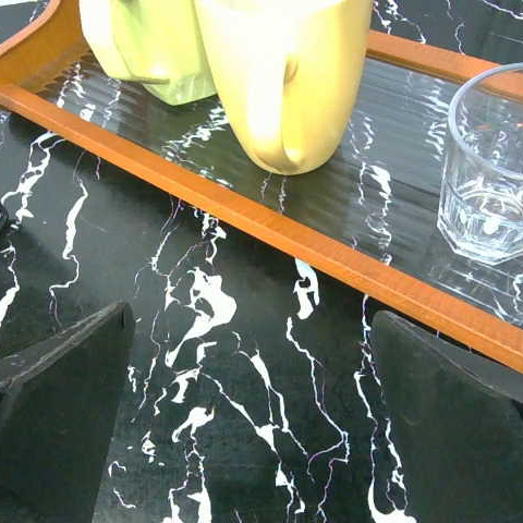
Prompt: Is the yellow mug located at [280, 75] located on the left relative to the gripper in this image?
(A) Yes (B) No
Response: (B) No

Prompt: Lateral offset direction of the orange slatted rack located at [226, 197] relative to the TCP: left or right?
(A) right (B) left
Response: (B) left

Prompt: Which direction and how far sideways to align the fingertips with the green mug located at [143, 49]?
(A) 0.059 meters to the left (B) 0.059 meters to the right
Response: (A) 0.059 meters to the left

Prompt: Tool tip moves 0.1 meters along its heading. Still short of the green mug located at [143, 49] afterwards?
(A) No (B) Yes
Response: (B) Yes

Prompt: how far do the fingers have to go forward to get to the orange slatted rack located at [226, 197]
(A) 0.106 meters (B) 0.201 meters (C) 0.056 meters
Response: (A) 0.106 meters

